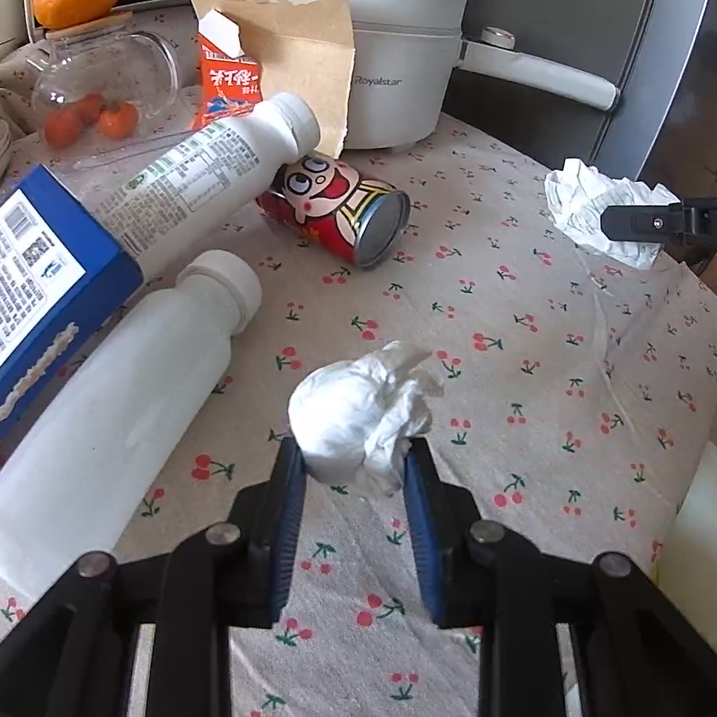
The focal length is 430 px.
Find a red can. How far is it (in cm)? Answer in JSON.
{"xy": [342, 210], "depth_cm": 21.9}
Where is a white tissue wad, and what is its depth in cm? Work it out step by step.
Pixel: (363, 413)
Opposite edges: (349, 361), (396, 492)
Size in the image = √((396 − 349)² + (492 − 361)²) = 139 px
Actual size ≈ 3.6 cm
Depth = focal length × actual size ÷ size in the image = 430 × 3.6 ÷ 139 = 11.1 cm
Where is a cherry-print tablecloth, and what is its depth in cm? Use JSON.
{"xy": [547, 358], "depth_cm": 22.1}
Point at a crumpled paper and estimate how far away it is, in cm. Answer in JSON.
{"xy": [582, 197], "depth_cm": 20.8}
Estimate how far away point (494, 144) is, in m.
0.402
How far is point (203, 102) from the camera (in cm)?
30.3
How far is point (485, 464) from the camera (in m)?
0.179
